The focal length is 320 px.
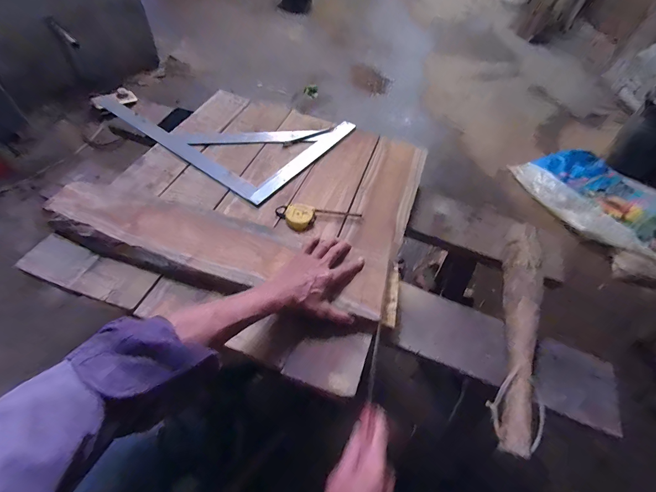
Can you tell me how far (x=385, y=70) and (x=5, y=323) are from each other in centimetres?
240.9

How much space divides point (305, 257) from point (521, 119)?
1987mm

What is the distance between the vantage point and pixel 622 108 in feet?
6.062

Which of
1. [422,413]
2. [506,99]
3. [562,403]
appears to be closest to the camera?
[562,403]

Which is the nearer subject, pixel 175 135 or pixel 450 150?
pixel 175 135

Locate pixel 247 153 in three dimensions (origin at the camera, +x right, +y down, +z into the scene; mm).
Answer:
(-201, -230, 795)

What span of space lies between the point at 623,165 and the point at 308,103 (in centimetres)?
174.1

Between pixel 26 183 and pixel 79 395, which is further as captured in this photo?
pixel 26 183

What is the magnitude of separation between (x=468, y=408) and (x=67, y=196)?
107.7 centimetres

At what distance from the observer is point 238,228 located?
622 millimetres

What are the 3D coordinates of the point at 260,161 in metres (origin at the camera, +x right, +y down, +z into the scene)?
(-0.165, -0.207, 0.783)

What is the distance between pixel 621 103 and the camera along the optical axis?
1.858 metres

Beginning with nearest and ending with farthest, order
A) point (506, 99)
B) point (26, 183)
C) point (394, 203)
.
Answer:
point (394, 203), point (26, 183), point (506, 99)

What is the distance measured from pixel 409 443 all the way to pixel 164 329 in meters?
0.841

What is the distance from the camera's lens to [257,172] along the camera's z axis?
29.97 inches

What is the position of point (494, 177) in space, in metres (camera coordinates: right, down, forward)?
(0.878, -0.363, 1.680)

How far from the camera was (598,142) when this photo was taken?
5.694 ft

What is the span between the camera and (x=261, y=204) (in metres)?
0.702

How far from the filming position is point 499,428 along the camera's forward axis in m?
0.483

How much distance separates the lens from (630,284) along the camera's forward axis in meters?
1.236

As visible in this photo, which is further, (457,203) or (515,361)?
(457,203)

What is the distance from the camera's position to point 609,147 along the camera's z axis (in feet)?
5.520

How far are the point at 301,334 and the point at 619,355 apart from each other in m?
1.280
